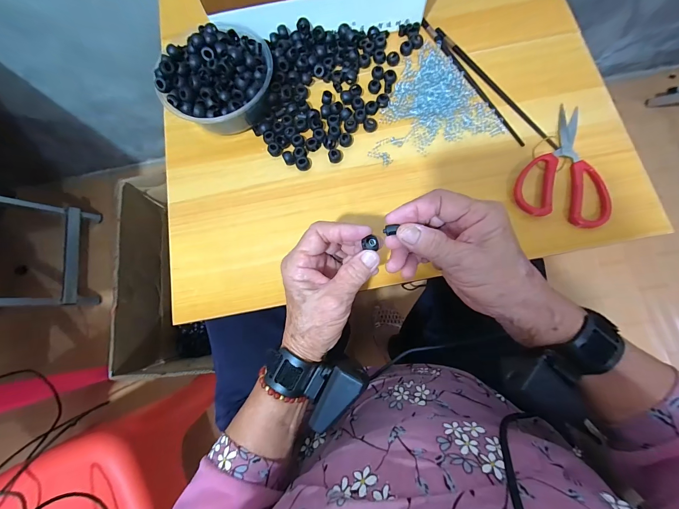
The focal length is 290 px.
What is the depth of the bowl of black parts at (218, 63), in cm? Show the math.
Edge pixels: (153, 78), (271, 78)
Physical span ≈ 15.0 cm
Apparent span = 271 − 153 = 118 px
Distance = focal length × physical span / apparent span = 290 × 15.0 / 118 = 36.9 cm
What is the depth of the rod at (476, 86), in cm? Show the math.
Edge pixels: (422, 20), (524, 144)
Physical span ≈ 21.6 cm
Apparent span = √((524 − 422)² + (144 − 20)²) = 161 px
Distance = focal length × physical span / apparent span = 290 × 21.6 / 161 = 38.9 cm
